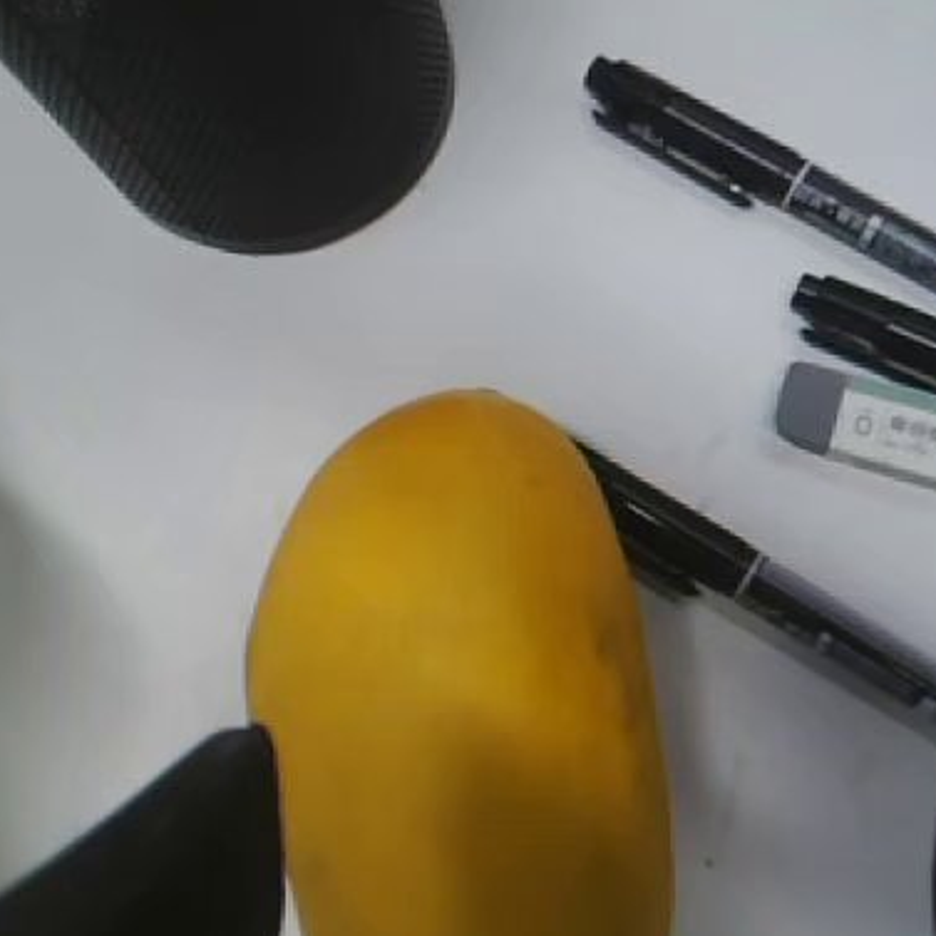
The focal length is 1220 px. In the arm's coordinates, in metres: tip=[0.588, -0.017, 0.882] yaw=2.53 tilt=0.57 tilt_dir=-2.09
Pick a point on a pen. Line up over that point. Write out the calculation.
Pen: at (875, 659)
Spot straight below the gripper: (625, 797)
Offset right in the picture ~ 0.045 m
Offset up in the picture ~ 0.026 m
Picture right, in the arm's axes = (cos(yaw), sin(yaw)) = (cos(2.53), sin(2.53)) = (-0.819, 0.574)
Picture up, in the arm's axes = (-sin(yaw), cos(yaw)) = (-0.574, -0.819)
Move = offset right * picture right + offset up * picture up = 0.045 * (-0.819, 0.574) + 0.026 * (-0.574, -0.819) = (-0.052, 0.005) m
Goal = tip + move = (0.588, -0.017) + (-0.052, 0.005) = (0.536, -0.012) m
Length of the move = sqrt((-0.052)**2 + 0.005**2) = 0.052 m
Lined up to begin with (within 0.02 m)? 0.052 >= 0.02, so no
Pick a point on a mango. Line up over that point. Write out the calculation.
Mango: at (465, 760)
Spot straight below the gripper: (625, 797)
Offset right in the picture ~ -0.019 m
Offset up in the picture ~ 0.008 m
Picture right, in the arm's axes = (cos(yaw), sin(yaw)) = (cos(2.53), sin(2.53)) = (-0.819, 0.574)
Picture up, in the arm's axes = (-sin(yaw), cos(yaw)) = (-0.574, -0.819)
Move = offset right * picture right + offset up * picture up = -0.019 * (-0.819, 0.574) + 0.008 * (-0.574, -0.819) = (0.011, -0.017) m
Goal = tip + move = (0.588, -0.017) + (0.011, -0.017) = (0.599, -0.034) m
Length of the move = sqrt(0.011**2 + (-0.017)**2) = 0.02025 m
Lined up to begin with (within 0.02 m)? 0.02025 >= 0.02, so no
